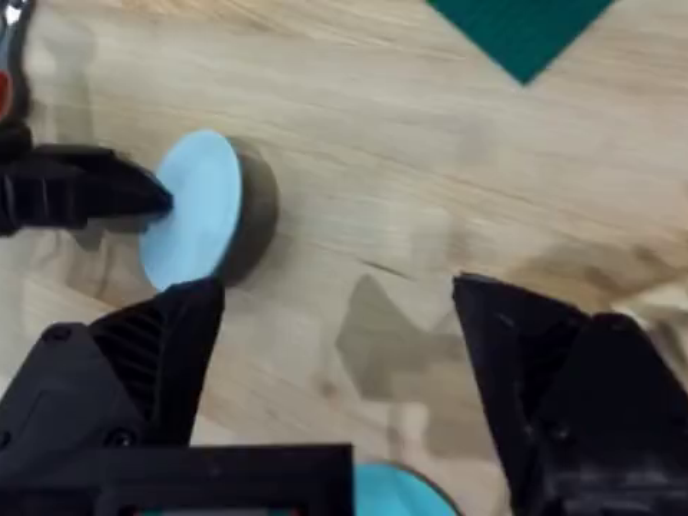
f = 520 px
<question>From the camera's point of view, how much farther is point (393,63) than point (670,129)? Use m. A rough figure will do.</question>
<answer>0.06</answer>
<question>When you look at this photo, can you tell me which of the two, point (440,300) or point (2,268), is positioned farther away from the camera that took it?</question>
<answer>point (2,268)</answer>
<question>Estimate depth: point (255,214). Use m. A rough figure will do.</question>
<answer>0.36</answer>
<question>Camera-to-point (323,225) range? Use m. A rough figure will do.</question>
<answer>0.35</answer>
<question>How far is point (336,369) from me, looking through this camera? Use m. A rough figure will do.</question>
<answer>0.34</answer>
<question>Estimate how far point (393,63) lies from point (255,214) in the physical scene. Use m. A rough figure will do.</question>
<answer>0.14</answer>
